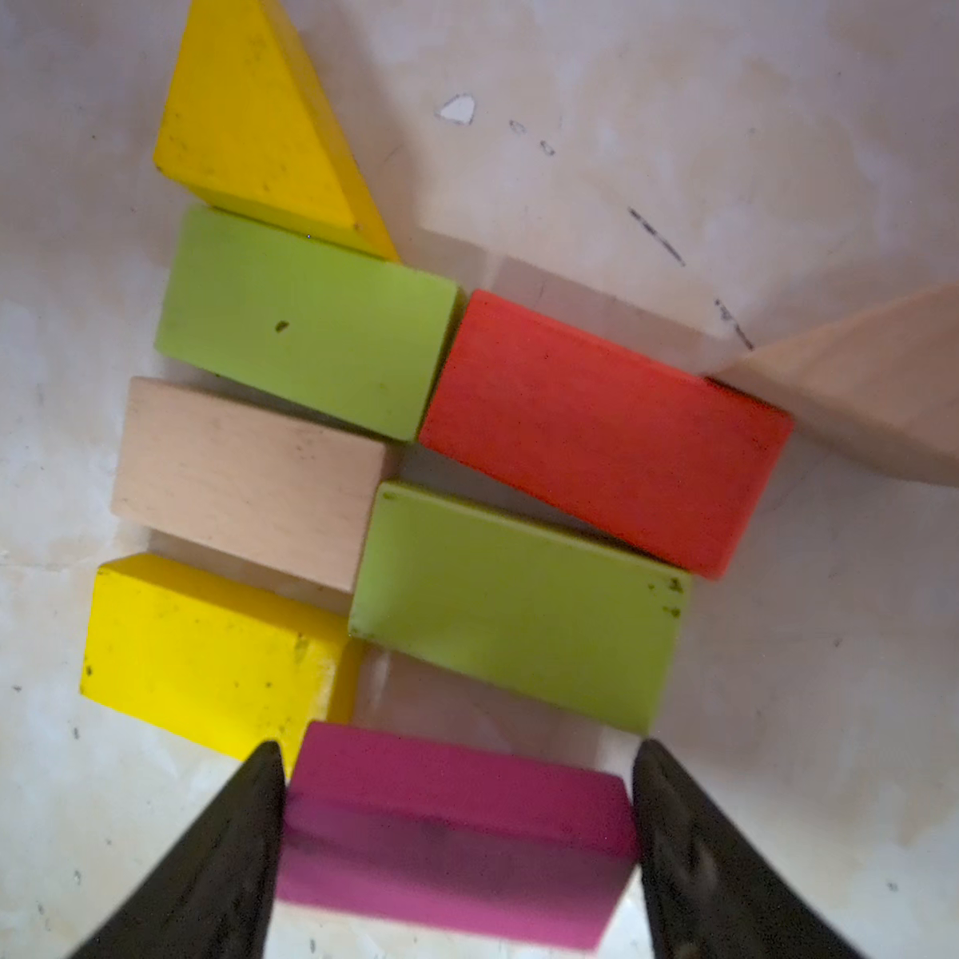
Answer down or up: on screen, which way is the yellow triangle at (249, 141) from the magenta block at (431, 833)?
up
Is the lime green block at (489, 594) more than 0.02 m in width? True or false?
true
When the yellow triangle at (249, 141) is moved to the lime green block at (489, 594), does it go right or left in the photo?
right
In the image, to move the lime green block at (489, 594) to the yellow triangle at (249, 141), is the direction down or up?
up
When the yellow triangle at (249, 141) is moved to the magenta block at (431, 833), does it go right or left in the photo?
right
